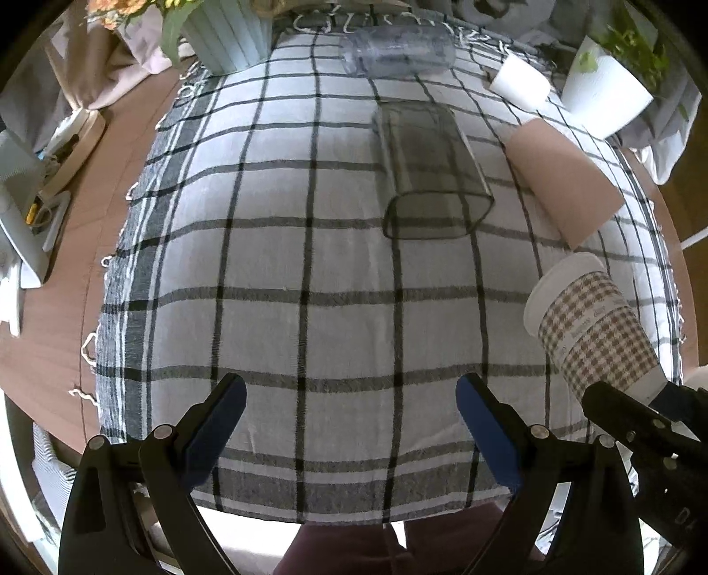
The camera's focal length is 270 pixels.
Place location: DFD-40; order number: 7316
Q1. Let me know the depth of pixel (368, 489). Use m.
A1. About 0.142 metres.

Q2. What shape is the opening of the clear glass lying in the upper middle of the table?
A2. Square with rounded corners

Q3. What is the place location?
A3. DFD-40

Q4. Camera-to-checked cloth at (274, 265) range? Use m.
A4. Depth: 0.175 metres.

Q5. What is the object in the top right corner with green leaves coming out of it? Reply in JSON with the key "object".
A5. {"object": "potted plant"}

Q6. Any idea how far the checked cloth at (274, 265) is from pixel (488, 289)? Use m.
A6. Estimated: 0.148 metres.

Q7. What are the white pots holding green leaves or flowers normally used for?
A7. Holding plants

